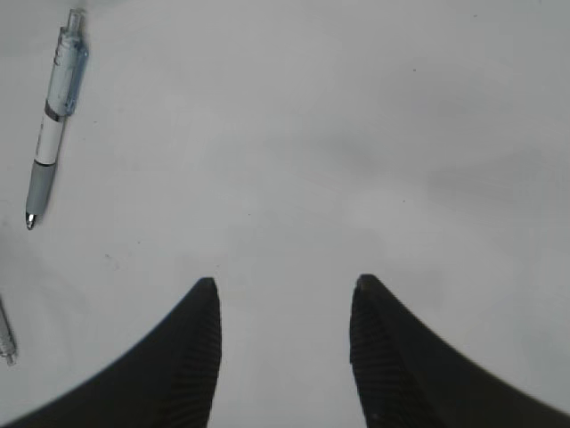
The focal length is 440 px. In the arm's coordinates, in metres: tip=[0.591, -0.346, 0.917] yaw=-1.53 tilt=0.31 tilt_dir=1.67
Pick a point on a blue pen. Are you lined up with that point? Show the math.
Blue pen: at (54, 116)
Where the gripper would land: (349, 148)
Error right in the image ≈ -0.174 m
Error up in the image ≈ 0.005 m
Image right, in the arm's axes = (cos(yaw), sin(yaw)) = (cos(-1.53), sin(-1.53)) = (0.041, -0.999)
Image up, in the arm's axes = (-sin(yaw), cos(yaw)) = (0.999, 0.041)
Move = error right · image right + error up · image up = -0.174 · (0.041, -0.999) + 0.005 · (0.999, 0.041) = (-0.002, 0.174) m
Target = tip + move = (0.591, -0.346) + (-0.002, 0.174) = (0.589, -0.172) m
Length of the move = √((-0.002)² + 0.174²) = 0.174 m
Lined up (within 0.02 m)? 0.174 ≥ 0.02, so no
